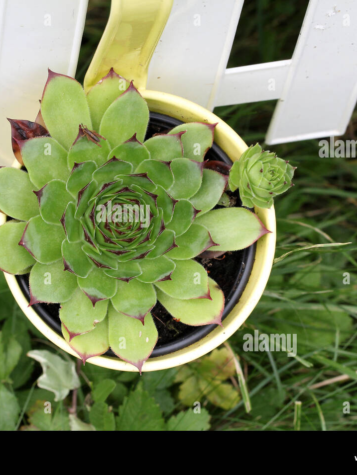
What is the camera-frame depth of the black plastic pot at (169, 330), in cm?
80.8
